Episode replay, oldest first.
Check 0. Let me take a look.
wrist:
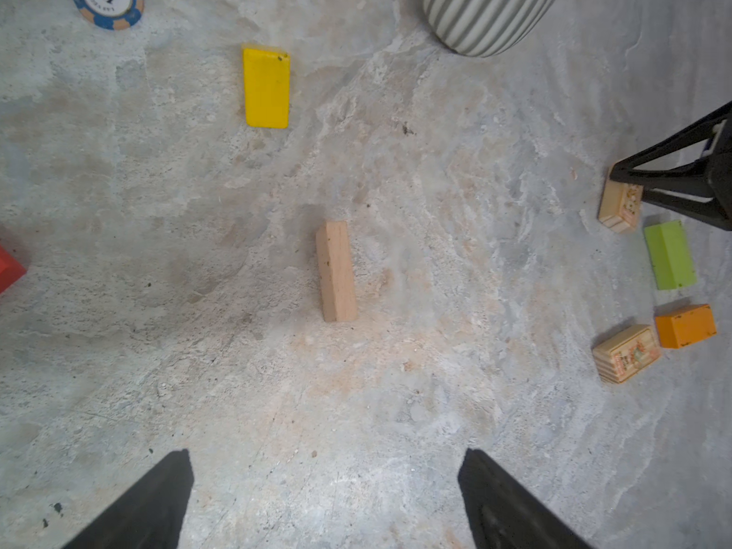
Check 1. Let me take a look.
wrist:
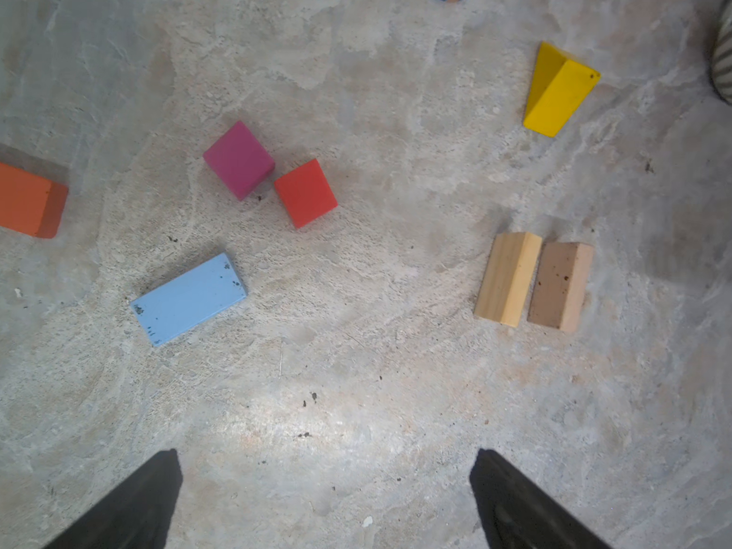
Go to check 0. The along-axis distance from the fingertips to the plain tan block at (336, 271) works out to 11.6 cm.
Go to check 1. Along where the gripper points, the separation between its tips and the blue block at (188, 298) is 10.3 cm.
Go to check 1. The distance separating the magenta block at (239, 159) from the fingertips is 15.8 cm.
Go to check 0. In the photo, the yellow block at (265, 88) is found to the left of the gripper.
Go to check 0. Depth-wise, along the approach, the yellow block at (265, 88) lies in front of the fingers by 18.0 cm.
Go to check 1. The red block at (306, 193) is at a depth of 19.3 cm.
